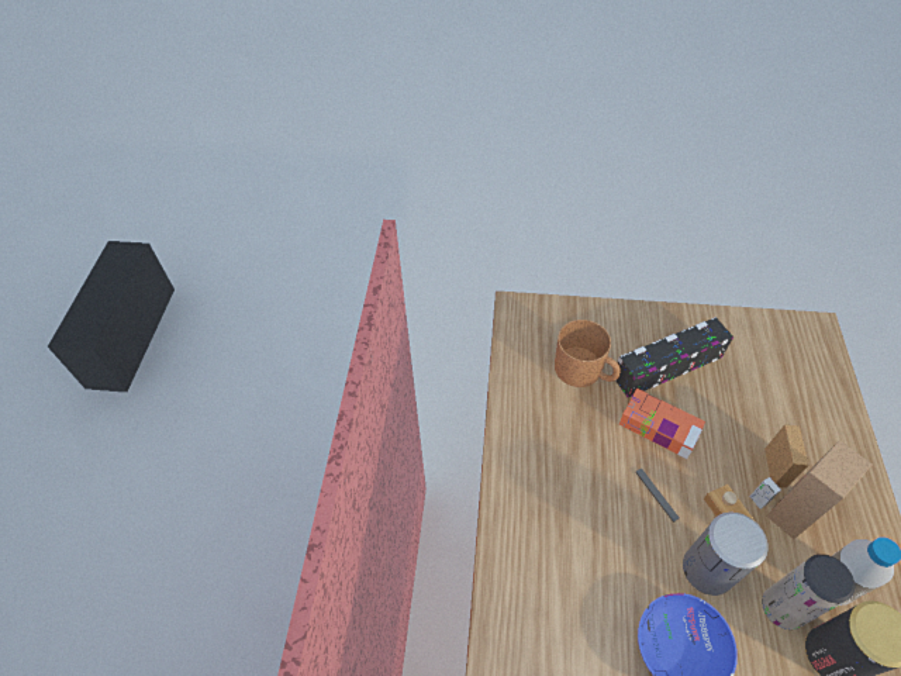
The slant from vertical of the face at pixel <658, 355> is 90°.
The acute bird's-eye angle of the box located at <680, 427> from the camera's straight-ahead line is 56°.
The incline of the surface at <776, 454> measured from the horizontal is 90°.
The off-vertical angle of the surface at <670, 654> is 90°.
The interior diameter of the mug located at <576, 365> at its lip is 76 mm.
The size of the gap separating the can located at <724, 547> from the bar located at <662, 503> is 38 mm.
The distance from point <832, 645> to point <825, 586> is 81 mm.
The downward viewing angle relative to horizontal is 54°.
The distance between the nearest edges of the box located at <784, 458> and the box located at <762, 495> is 27 mm.
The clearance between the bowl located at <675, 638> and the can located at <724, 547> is 20 mm.
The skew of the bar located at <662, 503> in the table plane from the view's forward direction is 27°.
